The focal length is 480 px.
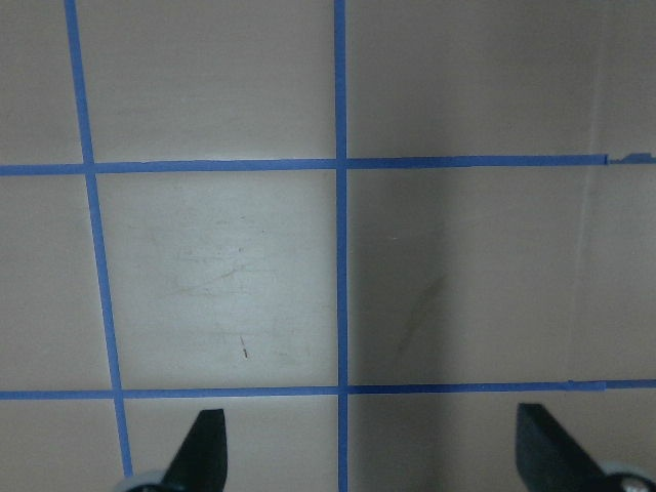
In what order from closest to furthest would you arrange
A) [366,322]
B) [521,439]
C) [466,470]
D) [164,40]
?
[521,439], [164,40], [366,322], [466,470]

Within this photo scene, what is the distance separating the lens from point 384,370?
0.505m

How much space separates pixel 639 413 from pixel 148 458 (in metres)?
0.545

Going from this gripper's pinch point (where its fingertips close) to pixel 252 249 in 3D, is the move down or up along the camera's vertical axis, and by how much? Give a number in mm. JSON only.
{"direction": "up", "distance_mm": 56}

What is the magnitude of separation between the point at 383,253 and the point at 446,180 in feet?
0.305

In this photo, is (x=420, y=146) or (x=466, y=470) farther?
(x=466, y=470)

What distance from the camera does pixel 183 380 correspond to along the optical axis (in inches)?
19.93

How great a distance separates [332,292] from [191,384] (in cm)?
18.3

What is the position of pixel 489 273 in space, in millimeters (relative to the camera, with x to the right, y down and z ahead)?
(161, 26, 481)

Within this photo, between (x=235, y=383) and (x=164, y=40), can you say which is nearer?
(x=164, y=40)

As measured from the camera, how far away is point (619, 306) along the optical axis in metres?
0.491

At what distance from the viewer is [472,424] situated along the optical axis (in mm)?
521

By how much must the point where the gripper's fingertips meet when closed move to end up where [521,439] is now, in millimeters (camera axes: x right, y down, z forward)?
(44, 0, -19)

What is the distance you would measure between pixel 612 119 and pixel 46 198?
21.49 inches

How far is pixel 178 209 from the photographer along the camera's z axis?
0.463 meters

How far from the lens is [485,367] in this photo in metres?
0.505

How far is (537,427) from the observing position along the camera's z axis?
130 mm

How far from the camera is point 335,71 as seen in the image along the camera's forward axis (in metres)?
0.435

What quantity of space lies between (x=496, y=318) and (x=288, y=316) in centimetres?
21.5

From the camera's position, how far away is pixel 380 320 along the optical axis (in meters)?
0.492

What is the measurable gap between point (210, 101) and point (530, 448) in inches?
15.64

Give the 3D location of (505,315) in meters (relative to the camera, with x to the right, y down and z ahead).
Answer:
(0.181, 0.070, 0.492)

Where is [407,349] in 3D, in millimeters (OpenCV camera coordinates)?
(81, 106, 500)

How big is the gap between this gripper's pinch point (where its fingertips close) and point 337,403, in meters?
0.371

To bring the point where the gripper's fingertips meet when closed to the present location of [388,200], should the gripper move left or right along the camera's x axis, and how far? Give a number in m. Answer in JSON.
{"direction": "right", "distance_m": 0.044}

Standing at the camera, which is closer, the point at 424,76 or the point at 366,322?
the point at 424,76

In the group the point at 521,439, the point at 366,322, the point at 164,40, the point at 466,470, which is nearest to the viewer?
the point at 521,439
